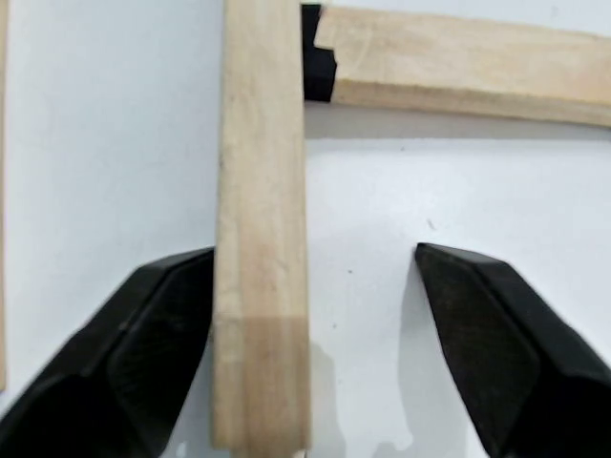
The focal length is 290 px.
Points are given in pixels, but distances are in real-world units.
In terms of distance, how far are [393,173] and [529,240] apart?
0.171 ft

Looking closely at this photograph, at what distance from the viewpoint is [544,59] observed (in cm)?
9.9

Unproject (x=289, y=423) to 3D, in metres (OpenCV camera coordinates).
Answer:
(-0.004, 0.039, 0.063)

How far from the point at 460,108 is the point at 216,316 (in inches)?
4.08

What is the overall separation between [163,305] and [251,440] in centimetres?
3.5

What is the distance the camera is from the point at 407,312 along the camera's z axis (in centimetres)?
9.5

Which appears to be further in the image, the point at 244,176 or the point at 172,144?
the point at 172,144

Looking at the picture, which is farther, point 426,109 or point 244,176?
point 426,109

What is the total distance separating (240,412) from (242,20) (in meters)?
0.103

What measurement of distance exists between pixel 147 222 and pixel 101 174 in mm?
26

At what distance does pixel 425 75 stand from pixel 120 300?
0.354 ft

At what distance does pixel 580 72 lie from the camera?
9.9 centimetres

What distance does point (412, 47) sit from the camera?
97mm

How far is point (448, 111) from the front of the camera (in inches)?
4.06

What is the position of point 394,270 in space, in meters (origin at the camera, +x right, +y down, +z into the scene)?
(0.029, 0.009, 0.098)

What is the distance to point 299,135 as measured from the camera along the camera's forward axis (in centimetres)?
7.7

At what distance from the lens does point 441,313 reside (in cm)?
8.0

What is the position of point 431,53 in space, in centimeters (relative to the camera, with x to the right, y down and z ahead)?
(4.1, -6.3, 9.6)

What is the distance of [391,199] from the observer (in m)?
0.102

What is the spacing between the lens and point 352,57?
3.77 inches
